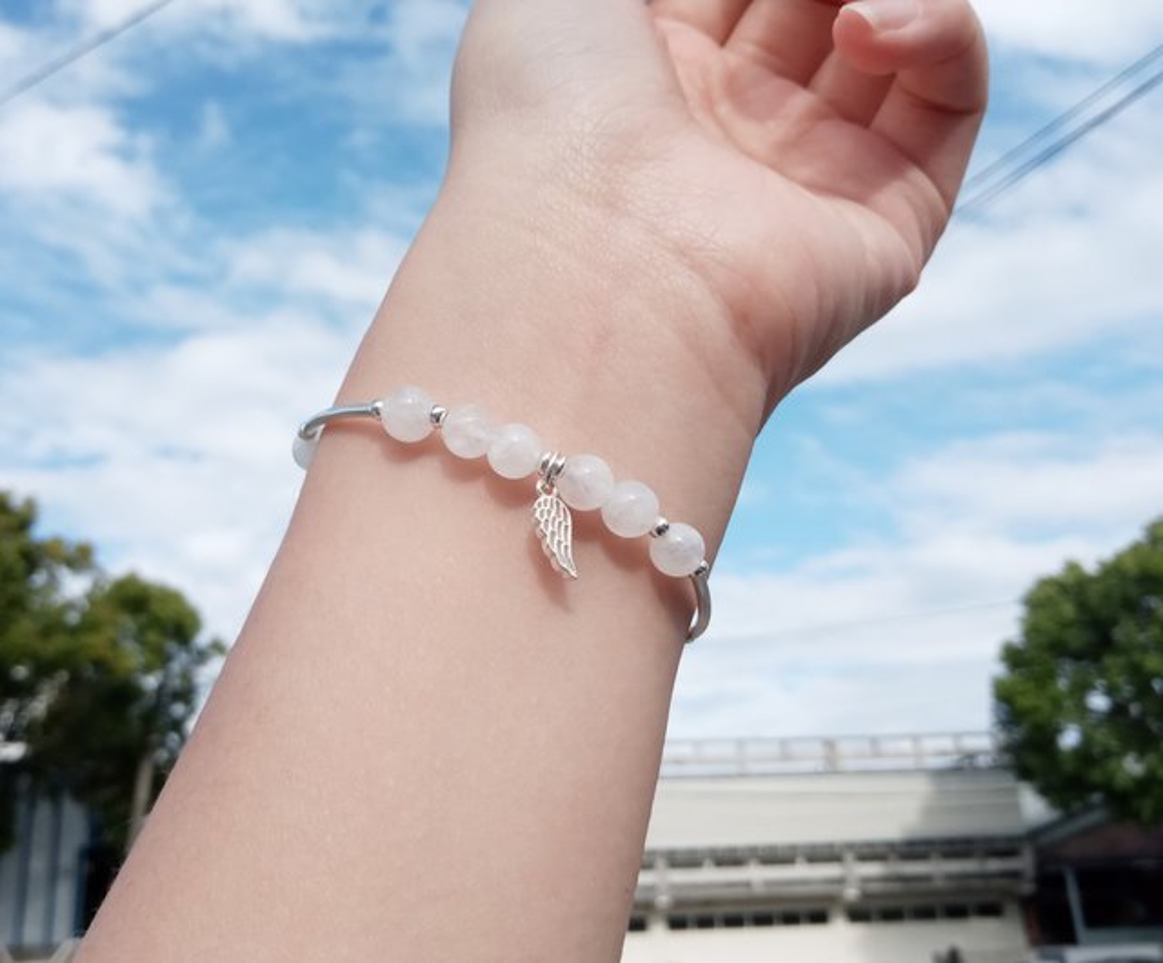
- object width the angel wing pendant (centimetres): 0.5
- approx. length of the beaded bracelet at x=551, y=482 (centimetres): 5.7
- the angel wing pendant distance from viewpoint (centimetres): 26.5
